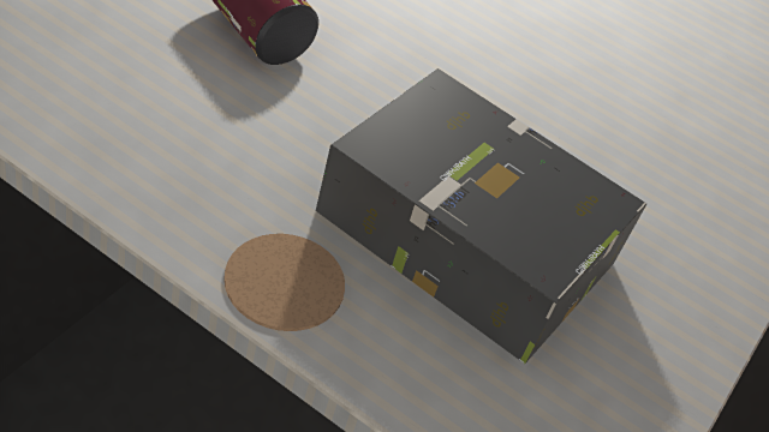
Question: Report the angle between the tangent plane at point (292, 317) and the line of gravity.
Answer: About 90 deg

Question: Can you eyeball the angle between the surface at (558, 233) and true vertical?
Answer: About 90 deg

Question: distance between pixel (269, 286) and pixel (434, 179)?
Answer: About 166 millimeters

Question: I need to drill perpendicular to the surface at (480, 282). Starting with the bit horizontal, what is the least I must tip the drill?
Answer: About 0 deg

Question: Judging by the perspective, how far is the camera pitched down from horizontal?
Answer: About 46 deg

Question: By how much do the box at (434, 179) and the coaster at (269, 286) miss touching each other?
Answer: About 31 millimeters

